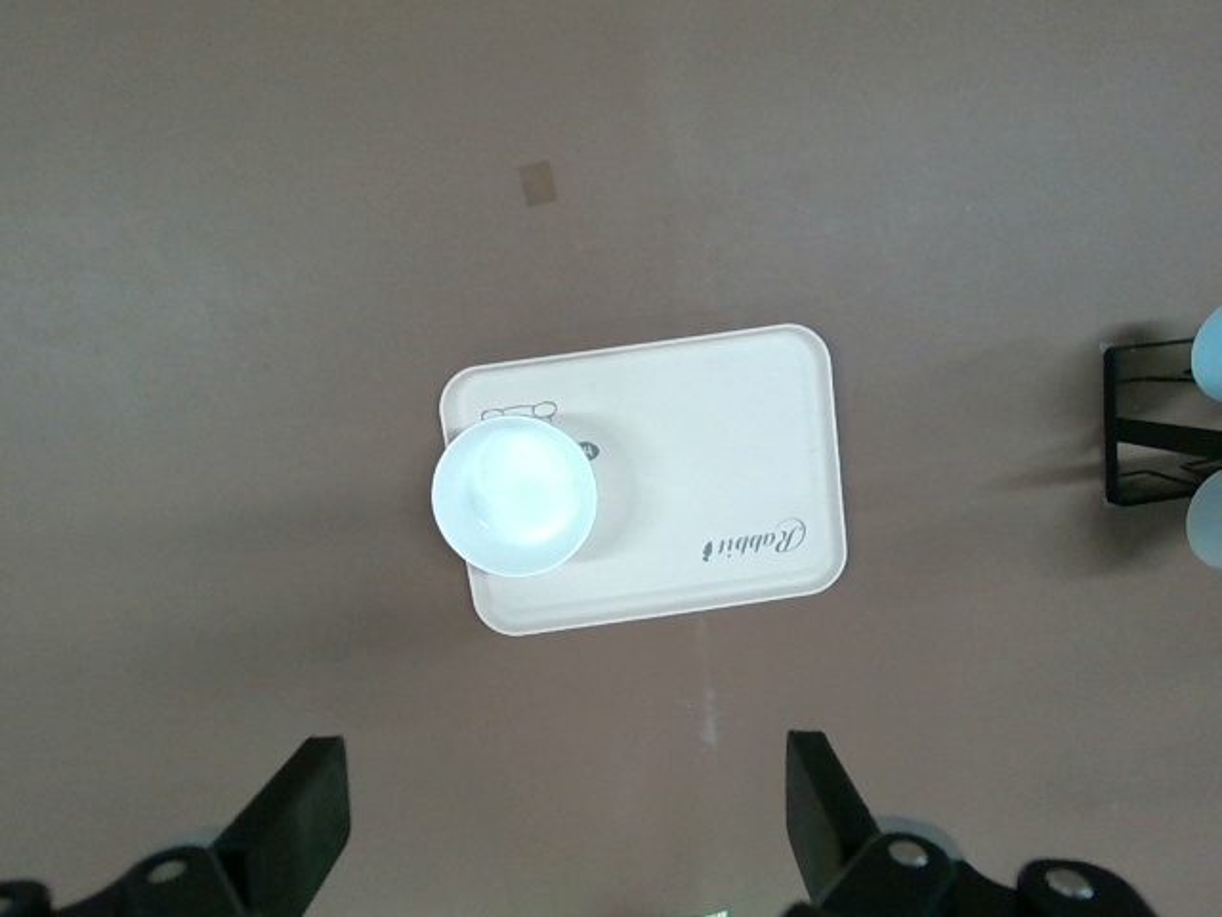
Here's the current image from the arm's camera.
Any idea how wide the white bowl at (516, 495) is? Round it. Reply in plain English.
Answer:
The width across the white bowl at (516, 495) works out to 12 centimeters.
